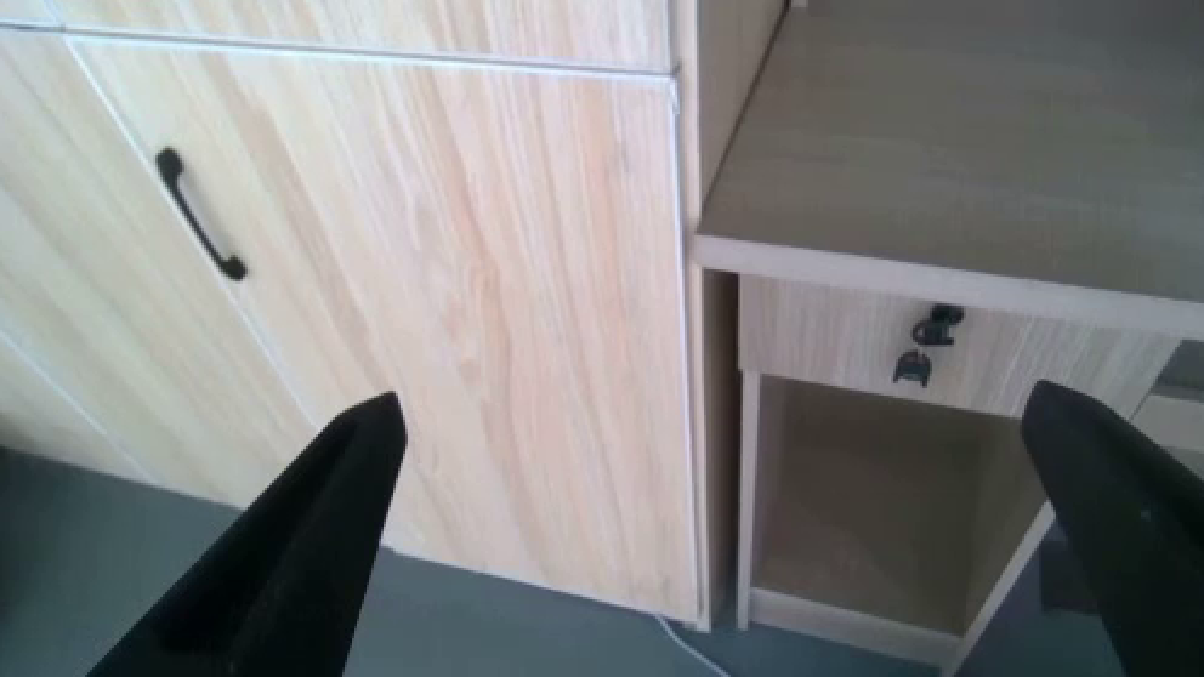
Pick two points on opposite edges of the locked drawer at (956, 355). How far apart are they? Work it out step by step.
Actual size ≈ 28.2 cm
Edge pixels: (742, 322), (1147, 386)
Size in the image = √((1147 − 742)² + (386 − 322)²) = 410 px
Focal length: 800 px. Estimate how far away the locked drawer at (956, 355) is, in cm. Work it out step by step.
Depth = focal length × actual size ÷ size in the image = 800 × 28.2 ÷ 410 = 55.0 cm
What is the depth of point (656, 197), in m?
0.52
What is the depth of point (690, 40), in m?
0.45
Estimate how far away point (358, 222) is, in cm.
61.3
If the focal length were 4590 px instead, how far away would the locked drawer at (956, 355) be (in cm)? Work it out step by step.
Depth = focal length × actual size ÷ size in the image = 4590 × 28.2 ÷ 410 = 315.7 cm
